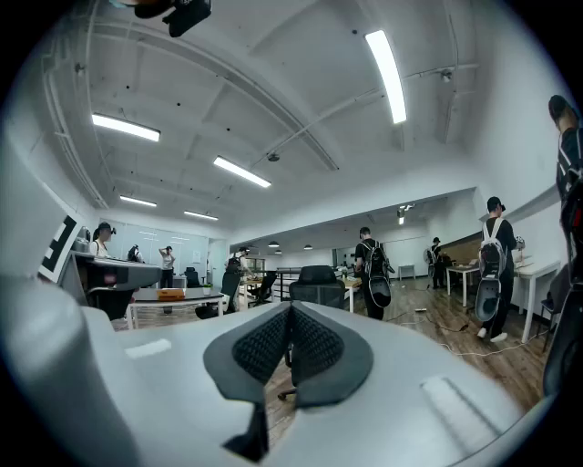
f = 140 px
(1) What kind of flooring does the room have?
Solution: Wood-look planks
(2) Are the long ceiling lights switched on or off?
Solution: Switched on
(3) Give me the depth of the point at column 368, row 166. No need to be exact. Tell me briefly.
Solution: About 2.6 m from the camera.
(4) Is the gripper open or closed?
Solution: The gripper's dark fingers meet at their tips, so it looks closed.
